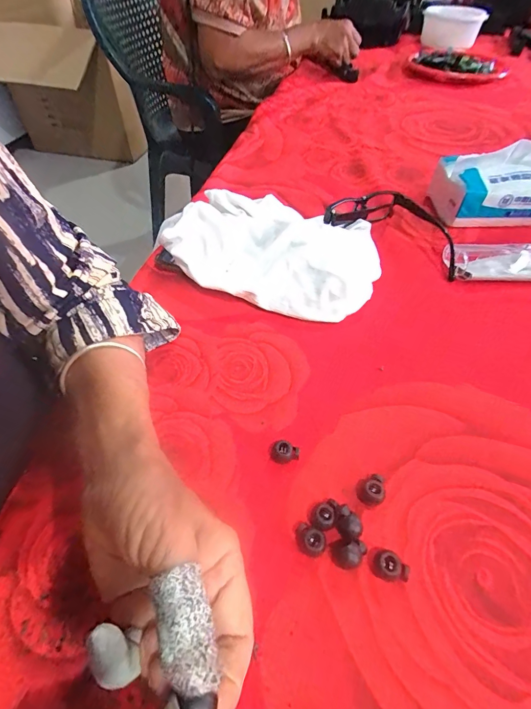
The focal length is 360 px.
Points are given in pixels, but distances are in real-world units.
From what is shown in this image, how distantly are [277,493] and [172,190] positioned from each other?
101.3 cm

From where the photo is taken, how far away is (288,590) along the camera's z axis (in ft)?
0.709

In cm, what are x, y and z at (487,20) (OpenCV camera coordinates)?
(52.9, -79.8, 83.5)

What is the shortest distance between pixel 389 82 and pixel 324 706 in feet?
3.207

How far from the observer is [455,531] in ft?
0.756

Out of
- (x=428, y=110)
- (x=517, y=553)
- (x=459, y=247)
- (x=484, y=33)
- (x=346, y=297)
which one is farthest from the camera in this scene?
(x=484, y=33)

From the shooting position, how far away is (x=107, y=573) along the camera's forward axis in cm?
19.5

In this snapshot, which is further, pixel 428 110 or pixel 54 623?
pixel 428 110

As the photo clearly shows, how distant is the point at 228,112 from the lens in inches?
31.82

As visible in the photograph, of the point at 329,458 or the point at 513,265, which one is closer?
the point at 329,458

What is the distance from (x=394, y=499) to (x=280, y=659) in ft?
0.362

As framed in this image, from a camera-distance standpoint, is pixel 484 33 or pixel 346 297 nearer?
pixel 346 297

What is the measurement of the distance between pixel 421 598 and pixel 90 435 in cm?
21.5

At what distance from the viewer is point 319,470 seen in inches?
10.10

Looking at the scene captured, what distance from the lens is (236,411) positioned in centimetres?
28.7

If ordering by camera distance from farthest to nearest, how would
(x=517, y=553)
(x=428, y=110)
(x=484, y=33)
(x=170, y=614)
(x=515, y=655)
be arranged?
(x=484, y=33)
(x=428, y=110)
(x=517, y=553)
(x=515, y=655)
(x=170, y=614)

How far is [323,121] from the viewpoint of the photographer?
639 millimetres

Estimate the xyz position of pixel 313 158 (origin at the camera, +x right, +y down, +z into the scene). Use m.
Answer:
(0.076, -0.311, 0.563)

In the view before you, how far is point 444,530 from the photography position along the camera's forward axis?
231 millimetres

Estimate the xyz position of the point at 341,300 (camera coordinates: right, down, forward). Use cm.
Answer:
(7.1, -5.1, 33.7)

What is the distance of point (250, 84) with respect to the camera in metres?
0.767

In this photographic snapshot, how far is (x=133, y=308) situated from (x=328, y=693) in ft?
0.890

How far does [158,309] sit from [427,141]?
0.560 metres
